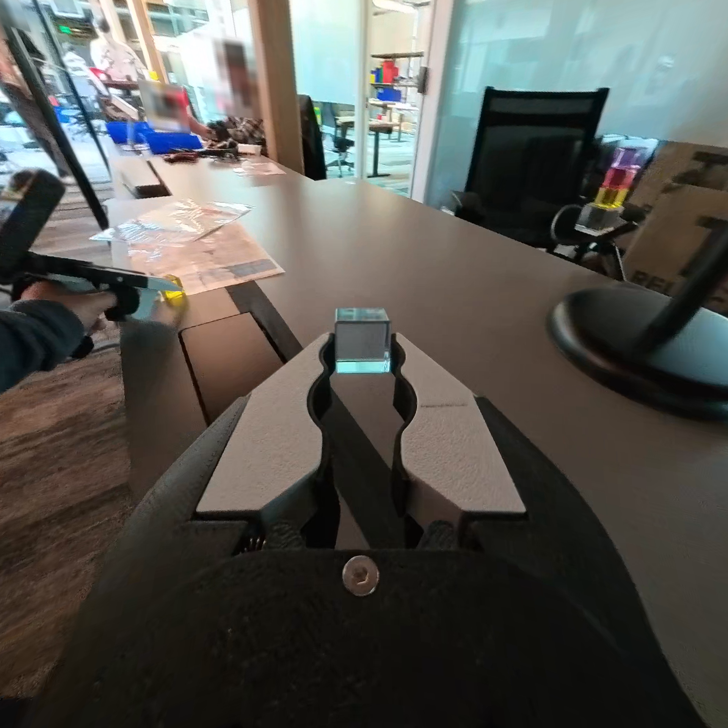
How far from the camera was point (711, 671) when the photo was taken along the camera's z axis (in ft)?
0.580

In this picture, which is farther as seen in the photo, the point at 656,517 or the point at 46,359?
the point at 46,359

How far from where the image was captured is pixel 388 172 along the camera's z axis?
4574 millimetres

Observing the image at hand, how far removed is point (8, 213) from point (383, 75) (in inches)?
173.37

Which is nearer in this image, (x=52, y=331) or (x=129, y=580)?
(x=129, y=580)

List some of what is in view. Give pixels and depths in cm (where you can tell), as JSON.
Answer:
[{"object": "black office chair", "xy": [532, 157], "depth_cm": 123.0}, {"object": "cardboard box", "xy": [677, 220], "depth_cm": 158.1}, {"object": "brown table", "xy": [453, 283], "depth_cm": 52.2}, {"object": "yellow cube", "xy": [172, 295], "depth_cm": 45.9}, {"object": "clear pale-blue cube", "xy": [362, 341]}]

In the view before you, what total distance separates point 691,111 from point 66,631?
296.2 cm

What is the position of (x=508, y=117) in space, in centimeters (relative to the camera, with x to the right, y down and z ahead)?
(55.4, -94.6, 117.2)

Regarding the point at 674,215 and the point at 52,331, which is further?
the point at 674,215

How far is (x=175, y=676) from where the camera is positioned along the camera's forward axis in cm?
4.0

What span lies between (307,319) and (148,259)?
1.185ft

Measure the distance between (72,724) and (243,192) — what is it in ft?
3.555

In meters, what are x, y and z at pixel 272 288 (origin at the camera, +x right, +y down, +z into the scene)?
(-0.149, -0.122, 0.493)

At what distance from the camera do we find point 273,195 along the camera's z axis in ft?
2.951

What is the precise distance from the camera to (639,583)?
20.8cm

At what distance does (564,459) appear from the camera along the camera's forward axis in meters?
0.277

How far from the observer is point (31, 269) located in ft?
1.002

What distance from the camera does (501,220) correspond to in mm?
1338
